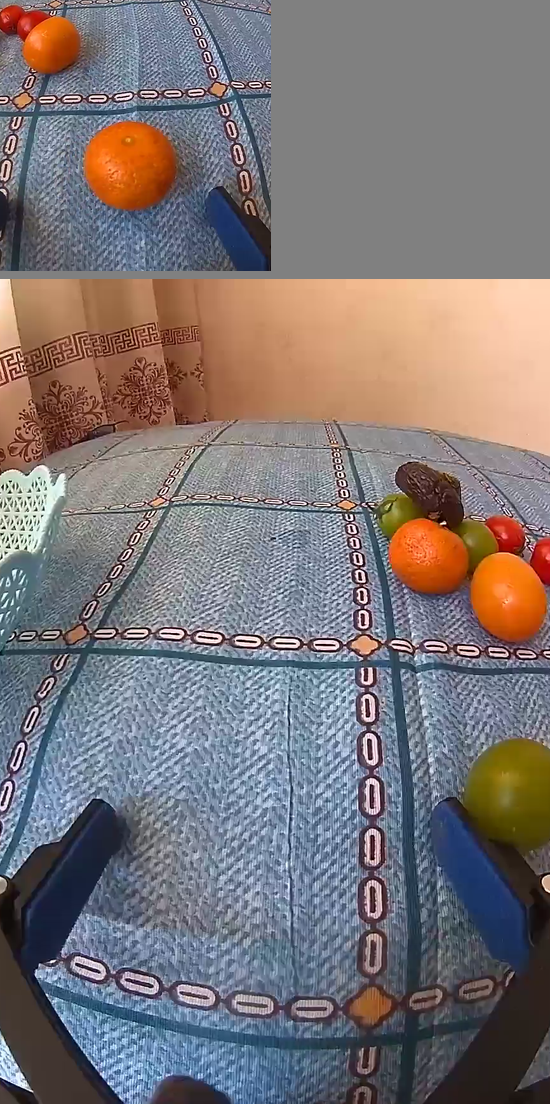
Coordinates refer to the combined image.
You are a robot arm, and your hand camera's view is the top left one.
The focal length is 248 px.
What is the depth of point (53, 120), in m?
0.141
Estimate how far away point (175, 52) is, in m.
0.174
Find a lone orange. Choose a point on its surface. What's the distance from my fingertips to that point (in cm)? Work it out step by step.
Where the fingertips would meet: pixel (107, 189), depth ~ 12.9 cm
Lone orange: pixel (129, 165), depth ~ 9.0 cm
Forward = object depth - fingertip depth = 9.0 - 12.9 = -3.9 cm
Right of the fingertips ~ 0.8 cm
Down from the fingertips ~ -2.0 cm
Distance = sqrt(forward**2 + right**2 + down**2) = sqrt((-3.9)**2 + 0.8**2 + (-2.0)**2) = 4.5 cm
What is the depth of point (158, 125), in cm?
13.6
